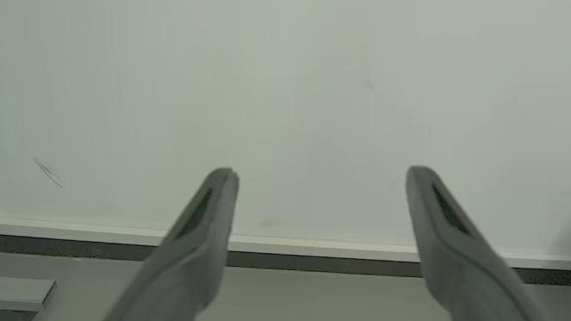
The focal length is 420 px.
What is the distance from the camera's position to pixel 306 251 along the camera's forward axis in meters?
0.730

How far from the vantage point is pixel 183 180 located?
2.196 ft

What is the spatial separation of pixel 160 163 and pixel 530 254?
65.9cm

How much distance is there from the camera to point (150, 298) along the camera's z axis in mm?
74

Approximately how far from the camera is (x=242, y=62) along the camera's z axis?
565 millimetres

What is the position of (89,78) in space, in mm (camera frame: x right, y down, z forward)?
(-267, -113, 585)

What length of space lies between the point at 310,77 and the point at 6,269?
59.0cm

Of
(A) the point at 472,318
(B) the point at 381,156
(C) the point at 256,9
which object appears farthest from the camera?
(B) the point at 381,156

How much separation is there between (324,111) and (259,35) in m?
0.139

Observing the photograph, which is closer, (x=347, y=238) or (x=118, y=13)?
(x=118, y=13)

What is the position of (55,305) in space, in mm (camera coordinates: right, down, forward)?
(-356, 224, 671)

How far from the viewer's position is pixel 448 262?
0.080 metres

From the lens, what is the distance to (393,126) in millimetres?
609

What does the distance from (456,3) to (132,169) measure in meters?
0.521

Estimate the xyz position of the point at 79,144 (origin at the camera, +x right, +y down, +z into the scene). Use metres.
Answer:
(-0.305, -0.025, 0.639)

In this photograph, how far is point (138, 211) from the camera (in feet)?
2.308

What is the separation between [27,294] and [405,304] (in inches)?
22.59

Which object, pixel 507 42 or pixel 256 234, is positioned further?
pixel 256 234

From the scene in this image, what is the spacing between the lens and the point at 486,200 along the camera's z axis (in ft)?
2.220

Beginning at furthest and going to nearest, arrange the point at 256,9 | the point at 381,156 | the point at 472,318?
1. the point at 381,156
2. the point at 256,9
3. the point at 472,318

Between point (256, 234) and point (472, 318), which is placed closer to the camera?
point (472, 318)

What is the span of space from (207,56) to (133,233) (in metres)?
0.338

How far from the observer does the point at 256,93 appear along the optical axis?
1.929 ft
